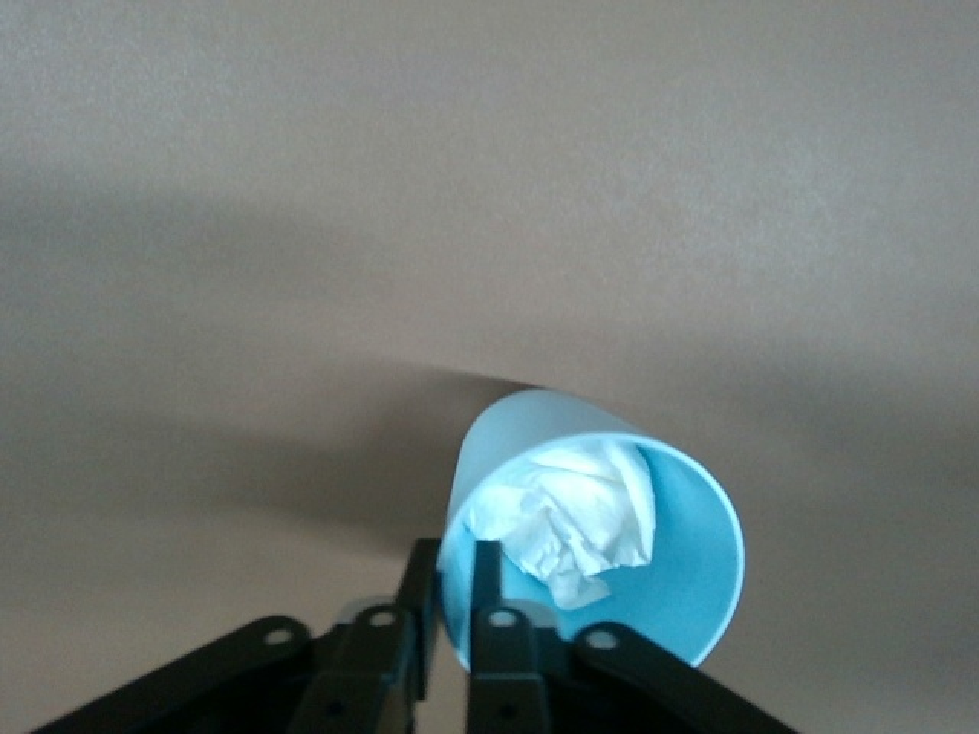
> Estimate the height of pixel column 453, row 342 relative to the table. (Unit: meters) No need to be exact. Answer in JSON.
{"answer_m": 0.00}
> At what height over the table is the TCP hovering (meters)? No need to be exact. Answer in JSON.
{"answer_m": 0.06}
